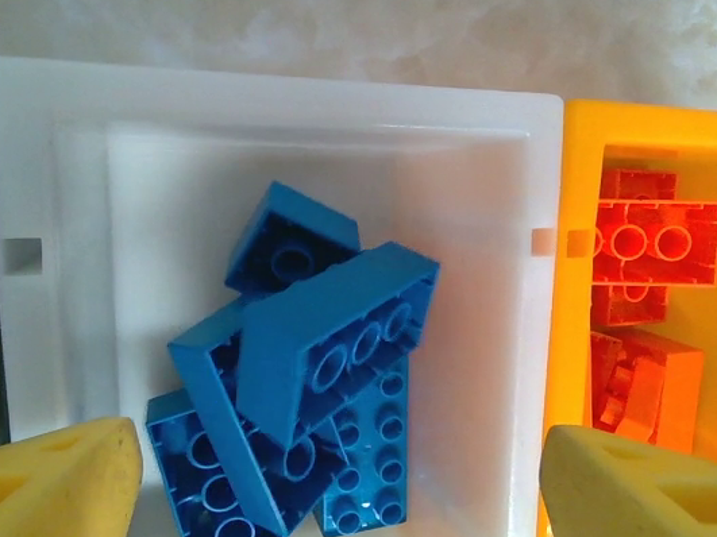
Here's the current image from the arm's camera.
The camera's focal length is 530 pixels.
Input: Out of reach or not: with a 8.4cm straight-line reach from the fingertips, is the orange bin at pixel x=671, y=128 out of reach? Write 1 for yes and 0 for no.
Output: 1
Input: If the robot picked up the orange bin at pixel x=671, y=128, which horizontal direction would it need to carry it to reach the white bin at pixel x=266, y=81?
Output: left
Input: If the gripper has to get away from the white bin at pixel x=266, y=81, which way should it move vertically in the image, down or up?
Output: down
